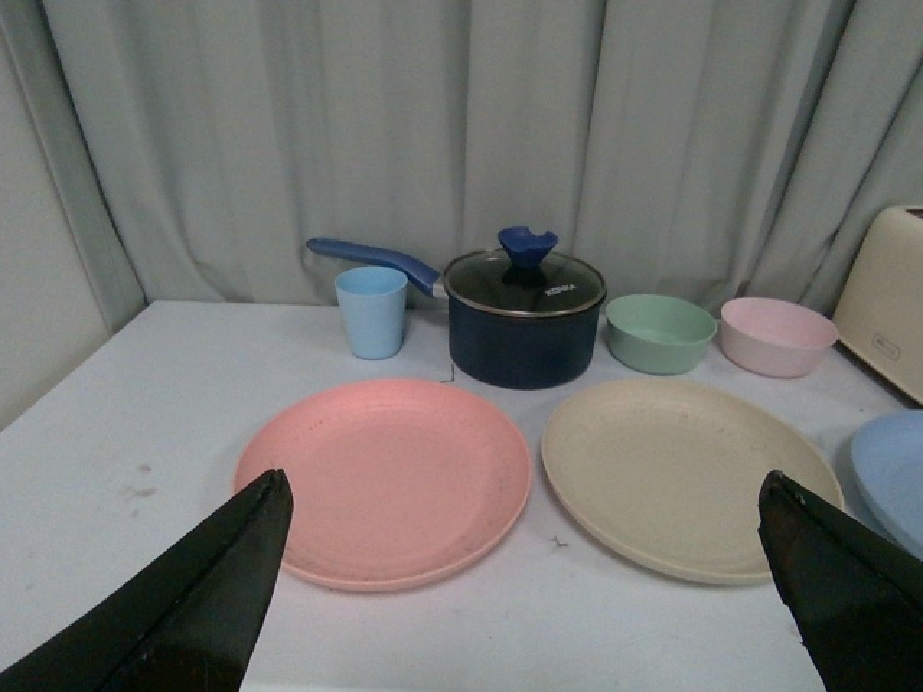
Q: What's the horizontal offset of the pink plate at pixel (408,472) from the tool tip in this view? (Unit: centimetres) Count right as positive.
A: -5.1
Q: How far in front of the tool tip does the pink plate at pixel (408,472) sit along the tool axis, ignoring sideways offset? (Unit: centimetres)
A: 28.1
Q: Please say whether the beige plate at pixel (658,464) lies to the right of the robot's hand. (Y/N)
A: Y.
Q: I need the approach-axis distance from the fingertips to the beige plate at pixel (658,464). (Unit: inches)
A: 11.5
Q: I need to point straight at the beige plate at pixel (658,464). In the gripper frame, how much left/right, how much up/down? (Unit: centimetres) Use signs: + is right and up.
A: (15.7, -25.1)
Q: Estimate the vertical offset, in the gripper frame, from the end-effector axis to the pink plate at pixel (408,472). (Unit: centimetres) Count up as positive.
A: -24.8
